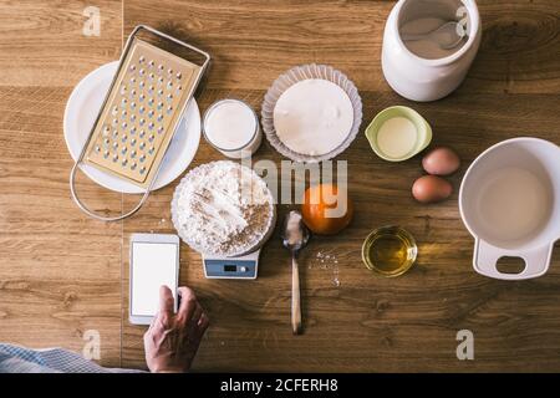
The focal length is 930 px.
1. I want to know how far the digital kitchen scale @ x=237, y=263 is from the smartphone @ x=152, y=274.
0.4 ft
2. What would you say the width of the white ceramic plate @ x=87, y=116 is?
0.7 ft
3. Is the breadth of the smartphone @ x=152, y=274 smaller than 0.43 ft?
yes
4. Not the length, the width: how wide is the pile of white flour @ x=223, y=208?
0.5 ft
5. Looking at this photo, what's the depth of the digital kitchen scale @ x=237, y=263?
4.6 ft
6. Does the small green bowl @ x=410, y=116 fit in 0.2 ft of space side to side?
no
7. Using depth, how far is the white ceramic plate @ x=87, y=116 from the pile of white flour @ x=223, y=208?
0.9 ft
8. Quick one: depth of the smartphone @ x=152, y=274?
4.7 ft
